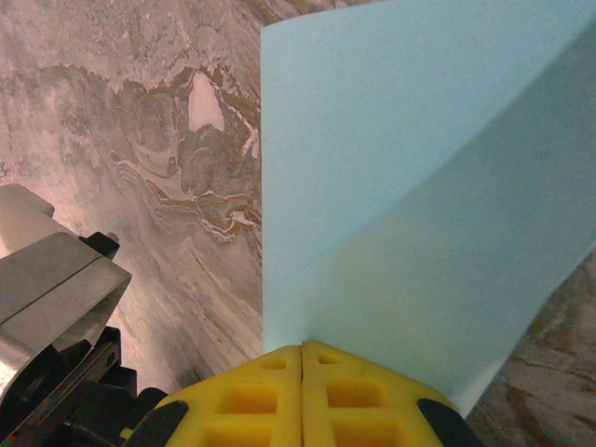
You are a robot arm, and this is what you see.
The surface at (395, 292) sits 0.072 metres from the camera.
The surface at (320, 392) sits 0.066 metres from the camera.
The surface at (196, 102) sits 0.116 metres from the camera.
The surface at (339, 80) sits 0.073 metres from the camera.
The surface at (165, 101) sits 0.131 metres from the camera.
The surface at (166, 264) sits 0.159 metres from the camera.
